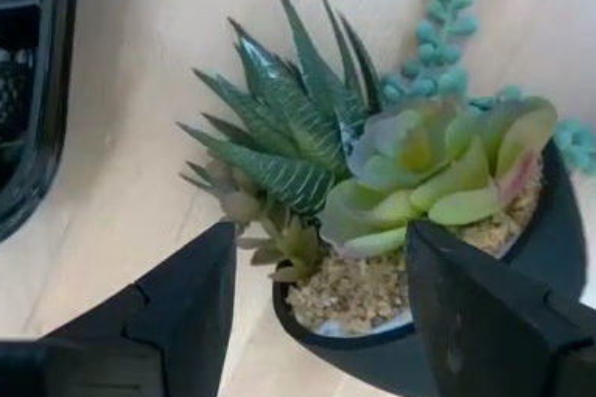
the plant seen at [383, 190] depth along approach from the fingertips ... 0.03 m
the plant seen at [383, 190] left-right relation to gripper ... right
